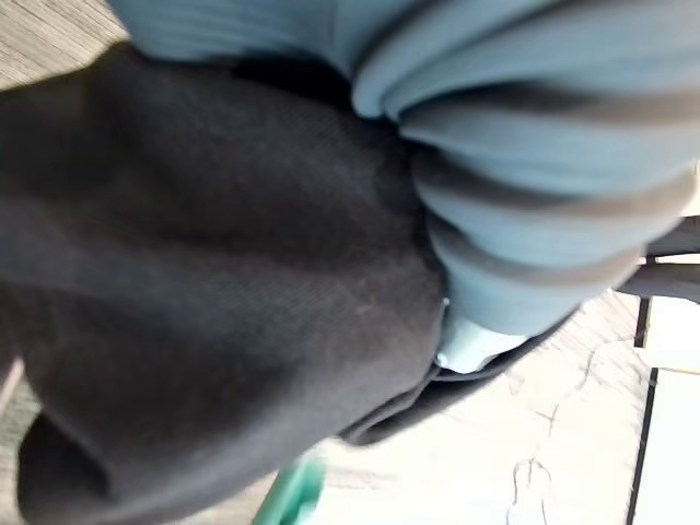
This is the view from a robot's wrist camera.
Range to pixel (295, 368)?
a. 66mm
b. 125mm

a

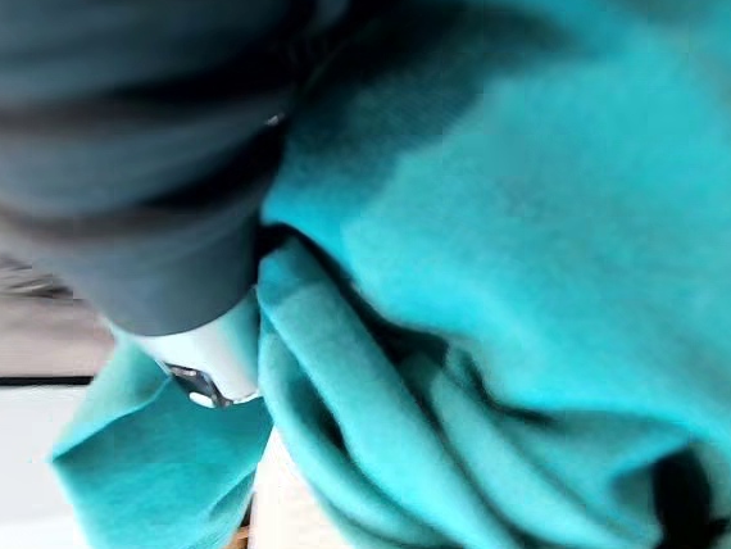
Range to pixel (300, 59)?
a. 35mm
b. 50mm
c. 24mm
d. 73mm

d

